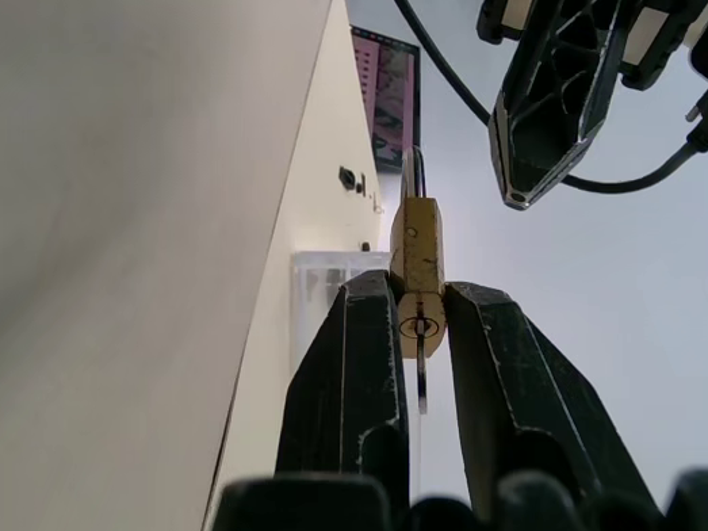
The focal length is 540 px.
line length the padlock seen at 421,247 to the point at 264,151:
10.6 inches
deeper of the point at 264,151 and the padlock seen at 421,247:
The point at 264,151
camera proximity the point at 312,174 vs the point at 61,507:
The point at 61,507
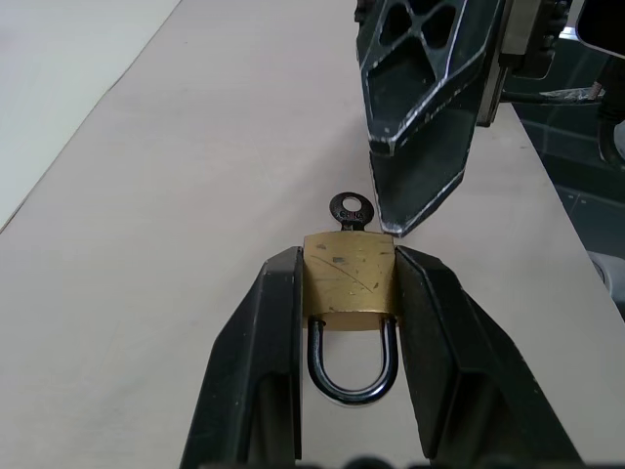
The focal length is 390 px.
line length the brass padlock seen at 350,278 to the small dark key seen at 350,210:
1.0 inches
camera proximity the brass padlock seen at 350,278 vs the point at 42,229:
The brass padlock seen at 350,278
